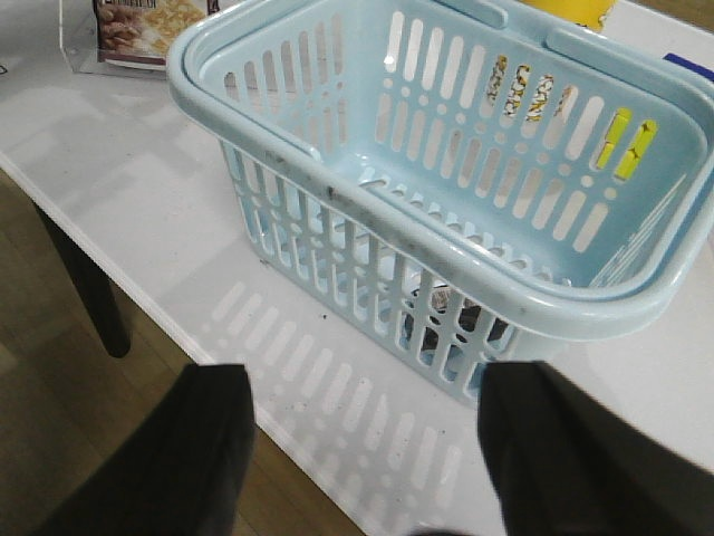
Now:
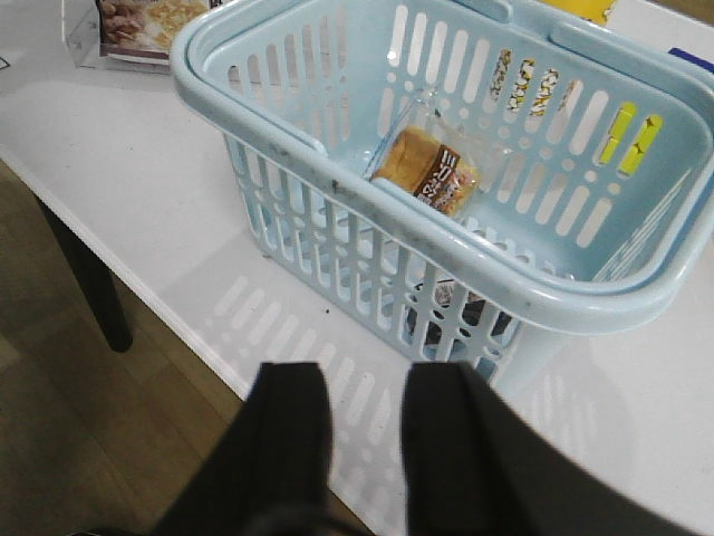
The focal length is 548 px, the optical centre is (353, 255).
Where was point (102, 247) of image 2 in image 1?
[99, 253]
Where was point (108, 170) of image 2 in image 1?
[106, 176]
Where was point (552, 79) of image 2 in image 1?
[548, 85]
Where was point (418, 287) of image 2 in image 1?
[415, 293]
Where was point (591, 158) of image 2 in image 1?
[588, 163]
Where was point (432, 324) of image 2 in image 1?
[428, 329]
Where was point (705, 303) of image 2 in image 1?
[702, 307]
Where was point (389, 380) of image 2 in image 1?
[387, 385]
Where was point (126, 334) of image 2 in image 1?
[124, 340]
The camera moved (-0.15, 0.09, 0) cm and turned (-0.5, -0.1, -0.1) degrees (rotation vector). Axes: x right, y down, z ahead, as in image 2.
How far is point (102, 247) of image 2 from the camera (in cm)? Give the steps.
Same point in image 1: (99, 253)
Lens distortion: small
Corrected for the turn = (99, 253) rotated by (0.5, 0.1, 0.1) degrees = (100, 248)
Parallax in x = 100 - 102 = -2 px, too small to triangulate
Estimated depth ≈ 47.5 cm
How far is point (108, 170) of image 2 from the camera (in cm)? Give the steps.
Same point in image 1: (106, 176)
Lens distortion: small
Corrected for the turn = (106, 176) rotated by (0.5, 0.1, 0.1) degrees = (107, 171)
Parallax in x = 107 - 108 = -1 px, too small to triangulate
Estimated depth ≈ 53.1 cm
